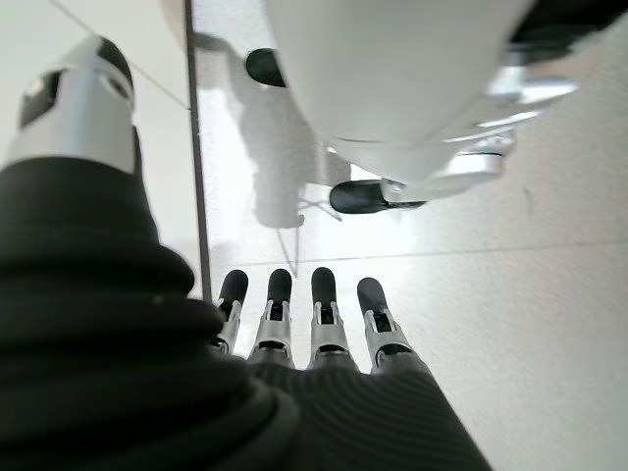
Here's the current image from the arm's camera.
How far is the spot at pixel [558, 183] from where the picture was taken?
approximately 55.9 centimetres
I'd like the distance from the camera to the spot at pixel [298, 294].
approximately 61.1 centimetres
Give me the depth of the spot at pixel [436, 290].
approximately 57.6 centimetres
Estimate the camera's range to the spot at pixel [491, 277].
approximately 56.6 centimetres
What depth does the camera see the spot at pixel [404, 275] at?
approximately 58.4 centimetres
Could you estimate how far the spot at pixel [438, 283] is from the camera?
approximately 57.6 centimetres
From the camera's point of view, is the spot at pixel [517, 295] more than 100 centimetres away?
no
